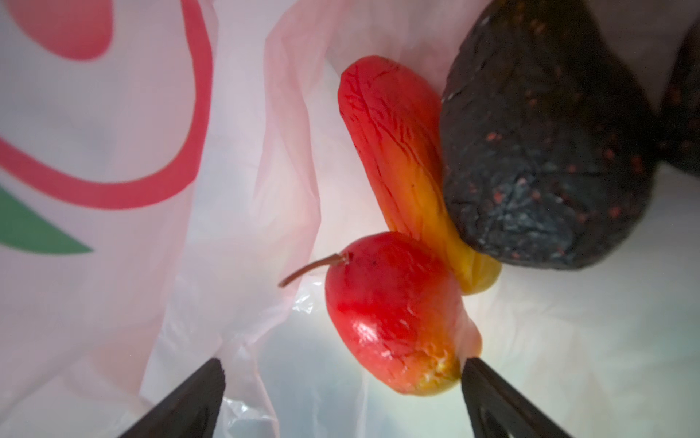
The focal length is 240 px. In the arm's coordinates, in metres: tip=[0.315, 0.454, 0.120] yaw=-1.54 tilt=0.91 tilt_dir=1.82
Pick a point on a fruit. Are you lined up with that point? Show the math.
Fruit: at (404, 326)
Spot straight below the gripper: (354, 360)
Gap right in the image ≈ 0.011 m
Gap up in the image ≈ 0.023 m
Image right, in the arm's axes = (cos(yaw), sin(yaw)) = (cos(-1.54), sin(-1.54)) = (0.031, -1.000)
Image up, in the arm's axes = (-sin(yaw), cos(yaw)) = (1.000, 0.031)
Move = gap right × image right + gap up × image up = 0.011 × (0.031, -1.000) + 0.023 × (1.000, 0.031) = (0.023, -0.010) m
New position = tip + move = (0.315, 0.454) + (0.023, -0.010) = (0.338, 0.444) m
Distance to move = √(0.023² + (-0.010)²) = 0.025 m
Lined up (within 0.02 m)? 0.025 ≥ 0.02, so no
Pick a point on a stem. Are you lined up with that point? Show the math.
Stem: at (334, 260)
Spot straight below the gripper: (354, 360)
Gap right in the image ≈ -0.026 m
Gap up in the image ≈ 0.026 m
Image right, in the arm's axes = (cos(yaw), sin(yaw)) = (cos(-1.54), sin(-1.54)) = (0.031, -1.000)
Image up, in the arm's axes = (-sin(yaw), cos(yaw)) = (1.000, 0.031)
Move = gap right × image right + gap up × image up = -0.026 × (0.031, -1.000) + 0.026 × (1.000, 0.031) = (0.025, 0.027) m
New position = tip + move = (0.315, 0.454) + (0.025, 0.027) = (0.340, 0.481) m
Distance to move = √(0.025² + 0.027²) = 0.037 m
Lined up (within 0.02 m)? 0.037 ≥ 0.02, so no
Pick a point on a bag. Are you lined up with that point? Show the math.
Bag: at (625, 324)
Spot straight below the gripper: (354, 360)
Gap right in the image ≈ 0.064 m
Gap up in the image ≈ 0.007 m
Image right, in the arm's axes = (cos(yaw), sin(yaw)) = (cos(-1.54), sin(-1.54)) = (0.031, -1.000)
Image up, in the arm's axes = (-sin(yaw), cos(yaw)) = (1.000, 0.031)
Move = gap right × image right + gap up × image up = 0.064 × (0.031, -1.000) + 0.007 × (1.000, 0.031) = (0.009, -0.064) m
New position = tip + move = (0.315, 0.454) + (0.009, -0.064) = (0.324, 0.390) m
Distance to move = √(0.009² + (-0.064)²) = 0.065 m
Lined up (within 0.02 m)? 0.065 ≥ 0.02, so no
